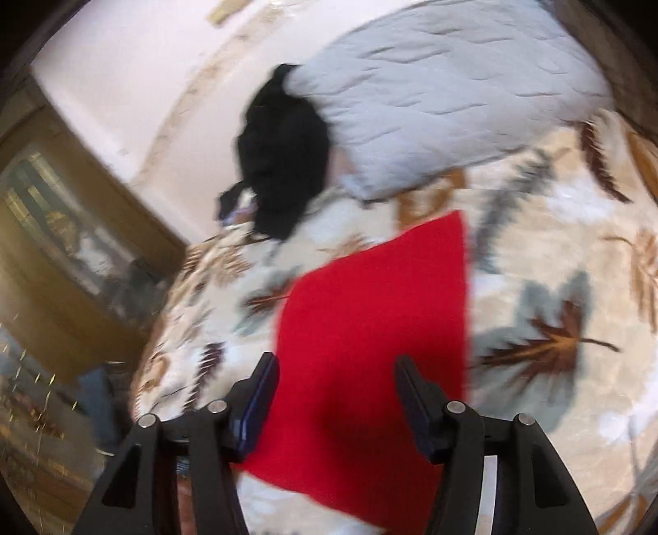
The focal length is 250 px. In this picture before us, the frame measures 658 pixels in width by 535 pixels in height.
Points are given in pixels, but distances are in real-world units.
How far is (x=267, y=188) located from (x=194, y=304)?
371mm

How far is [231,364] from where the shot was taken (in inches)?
14.29

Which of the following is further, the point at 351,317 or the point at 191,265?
the point at 191,265

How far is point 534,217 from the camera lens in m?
0.202

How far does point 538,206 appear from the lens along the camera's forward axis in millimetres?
200

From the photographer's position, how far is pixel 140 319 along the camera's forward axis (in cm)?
100.6

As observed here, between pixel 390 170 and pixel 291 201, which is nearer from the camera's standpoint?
pixel 390 170

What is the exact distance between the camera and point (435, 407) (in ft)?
0.251

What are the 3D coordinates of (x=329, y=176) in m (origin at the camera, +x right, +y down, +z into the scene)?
(-0.009, -0.254, 0.533)

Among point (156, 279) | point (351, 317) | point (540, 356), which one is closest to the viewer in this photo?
point (540, 356)

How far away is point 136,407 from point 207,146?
967mm

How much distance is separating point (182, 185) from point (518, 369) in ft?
4.460

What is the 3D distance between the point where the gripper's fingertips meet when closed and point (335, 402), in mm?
79

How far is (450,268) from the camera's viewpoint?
205 millimetres

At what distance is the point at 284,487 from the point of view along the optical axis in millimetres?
163

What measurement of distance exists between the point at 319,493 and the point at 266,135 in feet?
2.239

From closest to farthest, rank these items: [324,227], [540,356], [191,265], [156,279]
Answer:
[540,356]
[324,227]
[191,265]
[156,279]

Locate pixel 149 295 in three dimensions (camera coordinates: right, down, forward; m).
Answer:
(-0.959, 0.033, 1.073)

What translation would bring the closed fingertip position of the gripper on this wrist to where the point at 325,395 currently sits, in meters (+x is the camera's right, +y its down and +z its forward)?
(-0.007, 0.050, 0.066)

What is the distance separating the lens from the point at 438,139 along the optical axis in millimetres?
283

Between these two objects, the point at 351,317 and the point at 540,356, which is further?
the point at 351,317

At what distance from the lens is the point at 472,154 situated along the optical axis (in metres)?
0.277

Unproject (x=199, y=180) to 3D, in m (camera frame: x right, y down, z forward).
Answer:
(-0.620, -0.503, 0.975)

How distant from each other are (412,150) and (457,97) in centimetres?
11.5

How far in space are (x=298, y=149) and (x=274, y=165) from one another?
0.068 m

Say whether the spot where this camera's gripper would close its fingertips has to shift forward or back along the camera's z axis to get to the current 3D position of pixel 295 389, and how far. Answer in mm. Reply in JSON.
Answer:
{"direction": "forward", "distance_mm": 84}

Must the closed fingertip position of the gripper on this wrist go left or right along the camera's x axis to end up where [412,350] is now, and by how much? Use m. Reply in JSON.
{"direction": "right", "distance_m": 0.057}
